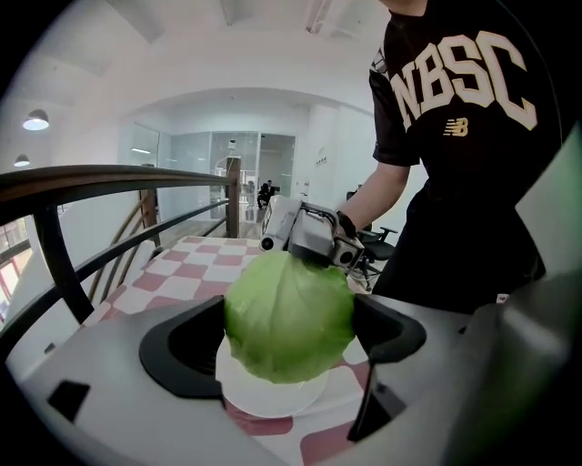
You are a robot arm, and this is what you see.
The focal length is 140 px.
| point (237, 118) camera distance | 9.2 ft. |
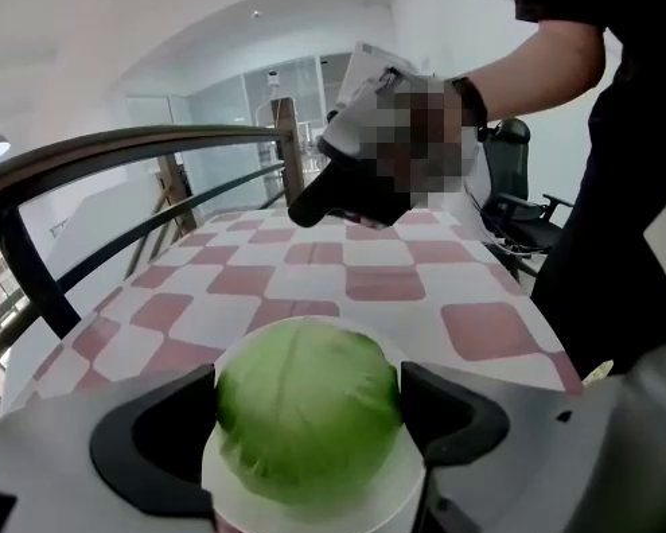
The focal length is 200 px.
| point (203, 158) camera distance | 11.5 ft. |
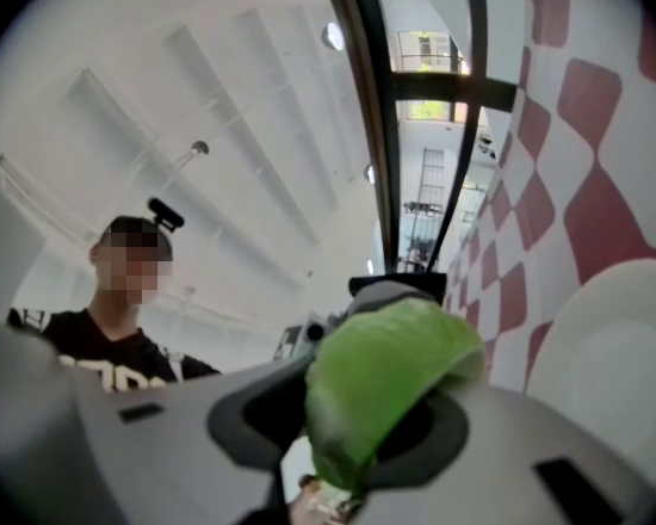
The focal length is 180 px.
| point (307, 216) camera distance | 16.6 ft. |
